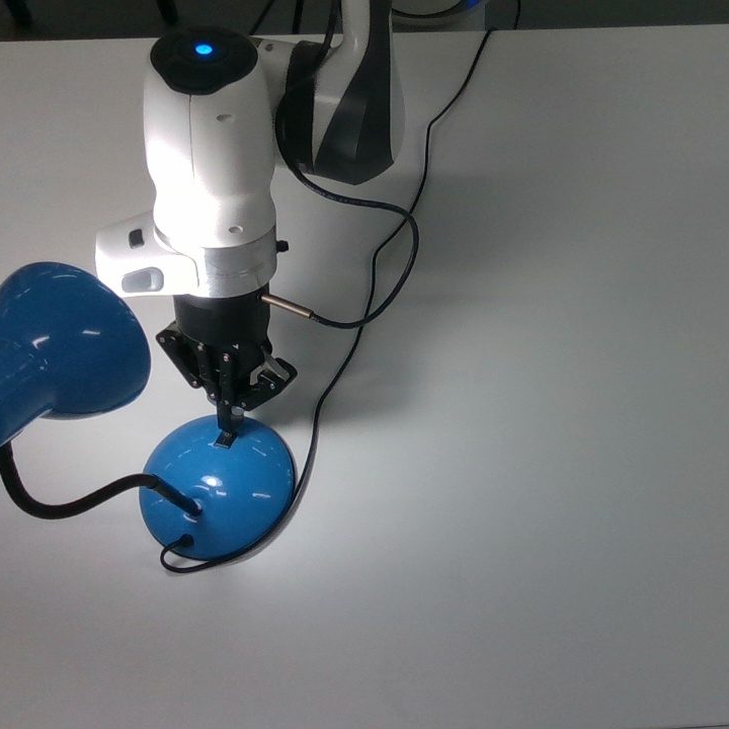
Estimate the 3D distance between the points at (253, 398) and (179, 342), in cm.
8.1
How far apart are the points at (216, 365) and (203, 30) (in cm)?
28.2
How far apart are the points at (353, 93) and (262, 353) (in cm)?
22.9
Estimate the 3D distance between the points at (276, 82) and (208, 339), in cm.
20.6
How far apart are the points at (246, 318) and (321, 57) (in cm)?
20.8
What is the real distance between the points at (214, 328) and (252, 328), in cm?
3.1
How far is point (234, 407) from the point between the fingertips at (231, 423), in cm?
3.6
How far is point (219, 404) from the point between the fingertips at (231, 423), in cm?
3.6
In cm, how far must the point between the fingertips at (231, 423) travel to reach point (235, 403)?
4.7
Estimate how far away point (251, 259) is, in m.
0.670
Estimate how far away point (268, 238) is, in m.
0.678
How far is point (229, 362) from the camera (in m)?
0.749
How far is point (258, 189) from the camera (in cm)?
63.8
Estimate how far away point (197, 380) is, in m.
0.794
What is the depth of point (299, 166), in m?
0.708
